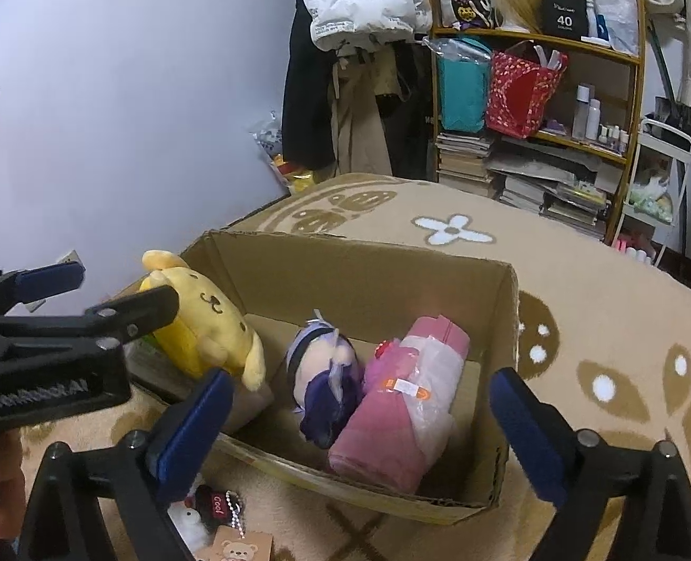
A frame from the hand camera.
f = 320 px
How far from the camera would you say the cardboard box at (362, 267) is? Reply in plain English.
It's about 22.5 cm away.
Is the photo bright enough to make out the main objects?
Yes, it's well lit.
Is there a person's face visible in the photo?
No, no face is visible.
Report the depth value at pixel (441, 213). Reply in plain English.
Approximately 45.2 cm.
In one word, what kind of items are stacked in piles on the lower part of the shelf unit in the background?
Books
